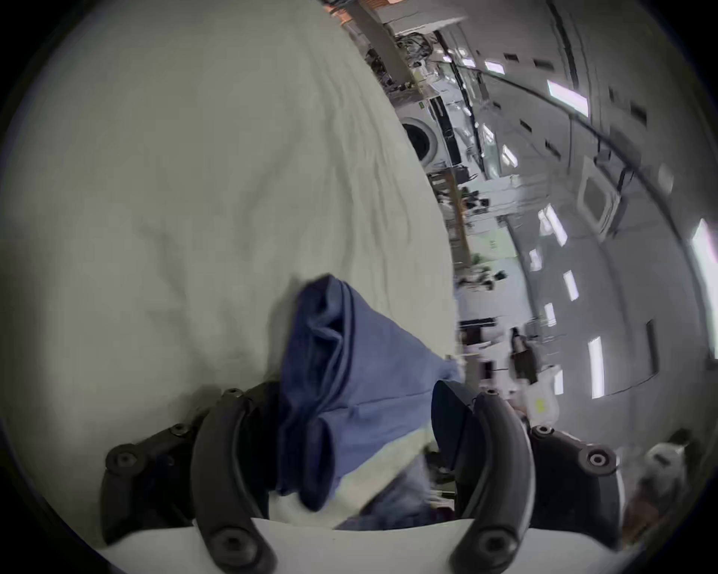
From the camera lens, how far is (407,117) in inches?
44.16

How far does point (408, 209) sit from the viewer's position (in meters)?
0.505

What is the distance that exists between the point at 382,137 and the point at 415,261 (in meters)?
0.300

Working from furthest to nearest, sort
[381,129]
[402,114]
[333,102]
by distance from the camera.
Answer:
[402,114] → [381,129] → [333,102]

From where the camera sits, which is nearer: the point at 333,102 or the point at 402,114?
the point at 333,102

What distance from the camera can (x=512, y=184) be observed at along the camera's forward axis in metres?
5.207

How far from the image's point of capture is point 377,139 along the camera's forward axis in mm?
361

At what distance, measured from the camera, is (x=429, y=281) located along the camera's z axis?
0.657m

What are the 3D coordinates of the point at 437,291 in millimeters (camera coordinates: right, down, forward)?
(299, 15, 783)

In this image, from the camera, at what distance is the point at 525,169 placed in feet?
16.645

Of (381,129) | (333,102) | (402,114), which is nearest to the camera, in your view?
(333,102)

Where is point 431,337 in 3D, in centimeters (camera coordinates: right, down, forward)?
(21.4, 14.8, 60.1)

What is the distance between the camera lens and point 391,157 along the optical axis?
1.453 feet

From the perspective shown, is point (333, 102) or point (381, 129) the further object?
point (381, 129)

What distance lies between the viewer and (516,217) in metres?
5.187

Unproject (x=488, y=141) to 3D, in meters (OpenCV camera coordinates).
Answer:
(4.396, -4.979, 5.282)

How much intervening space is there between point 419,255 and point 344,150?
14.57 inches

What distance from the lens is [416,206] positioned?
0.634 m

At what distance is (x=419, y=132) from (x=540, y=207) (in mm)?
6822

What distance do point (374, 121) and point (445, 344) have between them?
35.29 inches

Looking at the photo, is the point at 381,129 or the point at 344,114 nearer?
the point at 344,114

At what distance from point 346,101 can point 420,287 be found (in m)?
0.431

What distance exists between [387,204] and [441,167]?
4.821 ft
